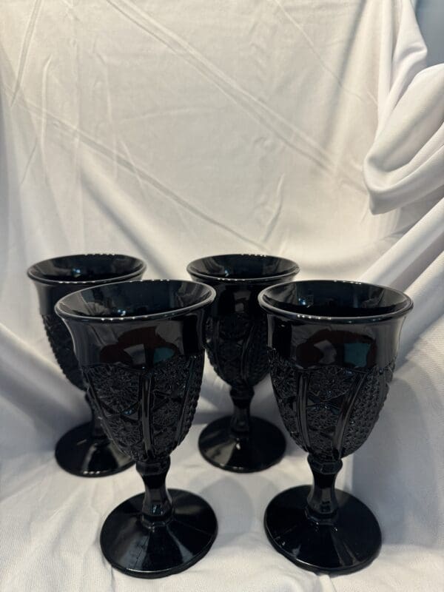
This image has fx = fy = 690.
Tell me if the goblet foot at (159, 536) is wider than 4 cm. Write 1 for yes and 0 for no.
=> 1
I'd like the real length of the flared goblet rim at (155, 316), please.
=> 8.3 cm
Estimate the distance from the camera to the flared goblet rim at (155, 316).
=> 34.3 cm
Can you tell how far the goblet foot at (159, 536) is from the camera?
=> 40.3 cm
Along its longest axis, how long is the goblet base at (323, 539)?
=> 7.0 cm
